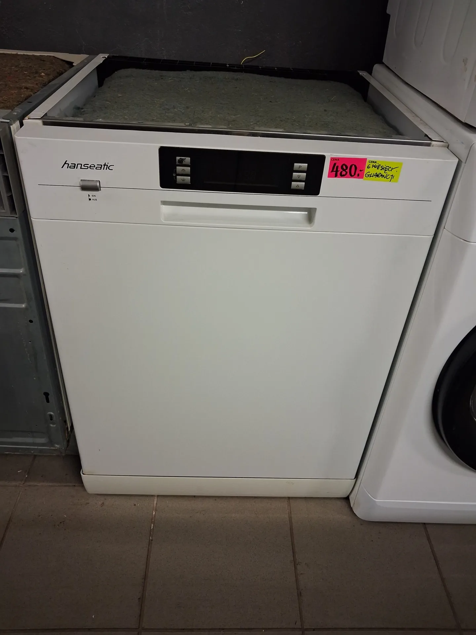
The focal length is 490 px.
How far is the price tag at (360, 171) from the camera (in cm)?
68.5
